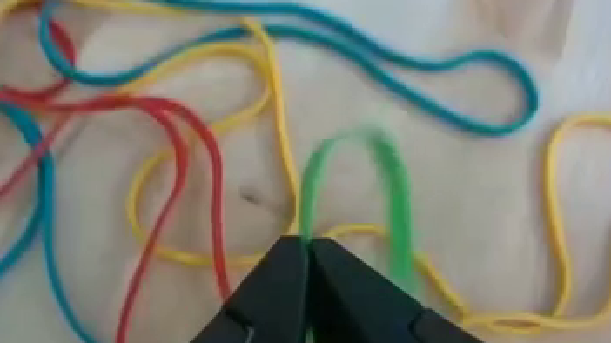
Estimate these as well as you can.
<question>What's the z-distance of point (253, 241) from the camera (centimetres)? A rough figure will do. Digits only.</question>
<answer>14</answer>
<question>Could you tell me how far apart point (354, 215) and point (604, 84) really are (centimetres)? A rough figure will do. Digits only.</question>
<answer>11</answer>
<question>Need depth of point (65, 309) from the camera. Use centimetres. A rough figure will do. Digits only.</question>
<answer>12</answer>
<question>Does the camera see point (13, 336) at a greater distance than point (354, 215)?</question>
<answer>No</answer>
